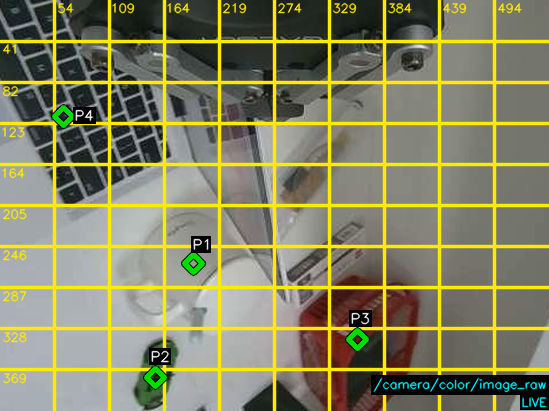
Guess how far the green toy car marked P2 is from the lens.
~20.4 inches
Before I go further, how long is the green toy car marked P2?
~3.5 inches
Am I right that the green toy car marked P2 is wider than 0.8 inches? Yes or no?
yes
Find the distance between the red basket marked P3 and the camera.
~25.1 inches
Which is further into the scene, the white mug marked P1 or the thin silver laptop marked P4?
the white mug
